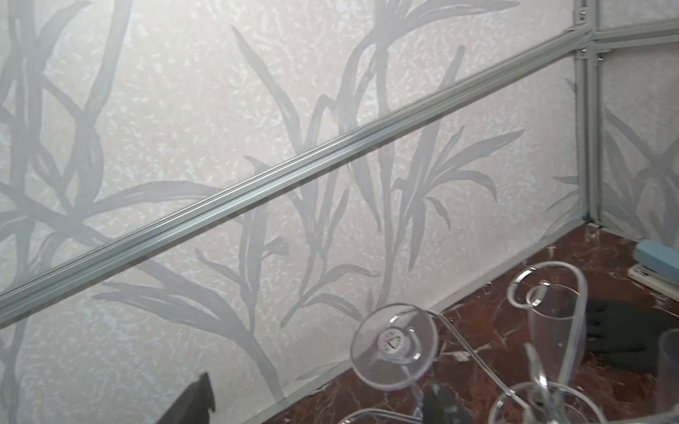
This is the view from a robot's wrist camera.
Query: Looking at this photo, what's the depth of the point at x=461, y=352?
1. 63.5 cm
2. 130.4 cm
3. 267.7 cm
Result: 1. 63.5 cm
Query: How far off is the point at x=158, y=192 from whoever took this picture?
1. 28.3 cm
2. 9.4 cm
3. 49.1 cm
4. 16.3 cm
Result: 3. 49.1 cm
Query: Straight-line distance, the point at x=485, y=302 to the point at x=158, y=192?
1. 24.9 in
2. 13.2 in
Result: 1. 24.9 in
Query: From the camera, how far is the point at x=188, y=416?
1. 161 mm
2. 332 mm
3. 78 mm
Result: 3. 78 mm
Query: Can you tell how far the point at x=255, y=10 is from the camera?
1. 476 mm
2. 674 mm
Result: 1. 476 mm
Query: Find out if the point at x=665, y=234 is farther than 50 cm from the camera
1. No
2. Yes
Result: 2. Yes
